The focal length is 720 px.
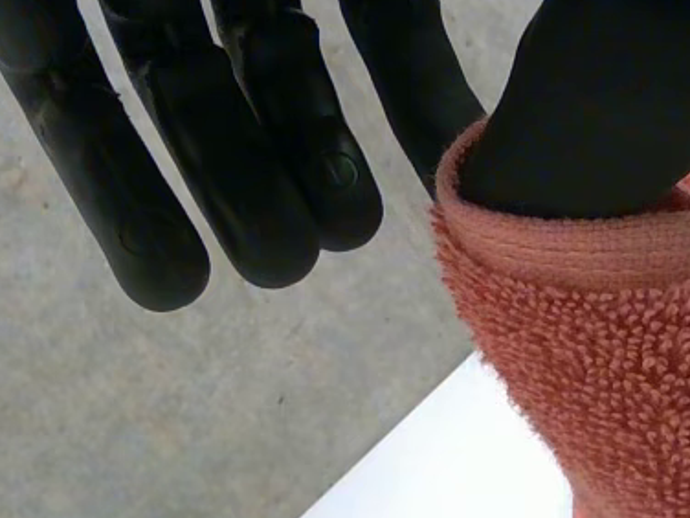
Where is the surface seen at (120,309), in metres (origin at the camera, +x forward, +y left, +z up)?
(0.648, 0.202, -0.046)

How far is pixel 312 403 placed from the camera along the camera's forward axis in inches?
27.54

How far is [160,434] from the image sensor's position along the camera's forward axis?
662 millimetres

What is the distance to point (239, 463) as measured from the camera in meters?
0.682

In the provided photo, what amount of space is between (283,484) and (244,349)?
13.9 cm

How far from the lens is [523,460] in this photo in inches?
20.42

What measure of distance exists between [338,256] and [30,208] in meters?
0.279

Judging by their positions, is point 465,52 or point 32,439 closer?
point 32,439

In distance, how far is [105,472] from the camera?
650 mm

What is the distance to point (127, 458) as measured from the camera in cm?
65.4

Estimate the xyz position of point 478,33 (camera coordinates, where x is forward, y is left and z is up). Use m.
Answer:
(0.730, -0.133, 0.224)

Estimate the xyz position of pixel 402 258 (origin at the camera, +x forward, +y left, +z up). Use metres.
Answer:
(0.718, -0.057, 0.000)

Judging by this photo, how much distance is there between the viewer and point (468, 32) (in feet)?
2.384

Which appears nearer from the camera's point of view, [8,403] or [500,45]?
[8,403]

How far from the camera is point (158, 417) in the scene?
2.167 ft

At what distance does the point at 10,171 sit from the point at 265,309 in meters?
0.252

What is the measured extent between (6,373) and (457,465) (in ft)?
1.299

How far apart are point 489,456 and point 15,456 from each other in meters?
0.411

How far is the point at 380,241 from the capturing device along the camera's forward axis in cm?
71.2

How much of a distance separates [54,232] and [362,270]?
284 mm
